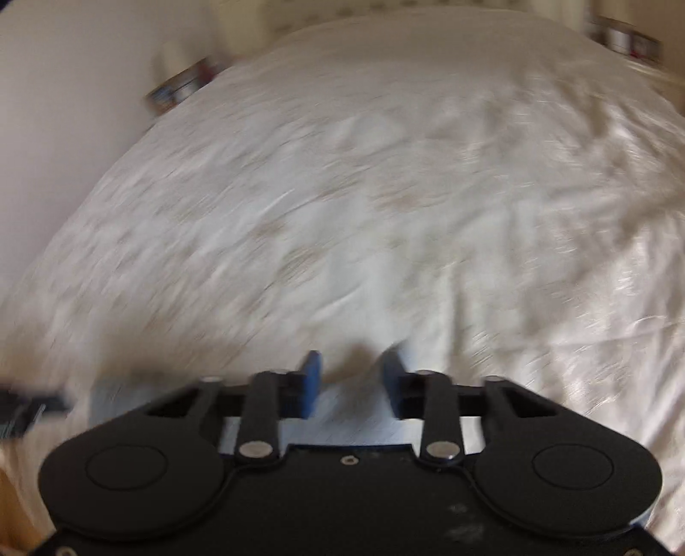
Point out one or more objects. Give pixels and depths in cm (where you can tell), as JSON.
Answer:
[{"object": "bed", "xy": [385, 213], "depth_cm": 33.1}, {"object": "pale wall", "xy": [64, 107]}]

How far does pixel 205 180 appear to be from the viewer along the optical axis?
0.498m

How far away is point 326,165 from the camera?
419 mm

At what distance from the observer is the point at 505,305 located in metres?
0.236

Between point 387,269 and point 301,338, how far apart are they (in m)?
0.096

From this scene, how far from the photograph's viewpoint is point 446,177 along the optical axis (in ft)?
1.141

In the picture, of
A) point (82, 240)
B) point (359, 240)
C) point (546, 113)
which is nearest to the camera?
point (359, 240)

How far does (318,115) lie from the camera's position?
55.8cm

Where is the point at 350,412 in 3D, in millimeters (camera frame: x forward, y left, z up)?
(205, 1, -88)

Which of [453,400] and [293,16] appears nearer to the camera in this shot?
[453,400]

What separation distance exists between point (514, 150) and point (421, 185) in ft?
0.480

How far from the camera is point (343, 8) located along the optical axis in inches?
46.28

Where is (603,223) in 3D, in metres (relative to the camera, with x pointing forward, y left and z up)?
(0.256, -0.259, 0.060)

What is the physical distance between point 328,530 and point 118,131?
2.151 meters

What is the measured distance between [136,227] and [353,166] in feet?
1.268

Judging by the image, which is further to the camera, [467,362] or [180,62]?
[180,62]

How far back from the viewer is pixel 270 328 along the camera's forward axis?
273mm

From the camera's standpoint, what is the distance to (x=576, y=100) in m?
0.424
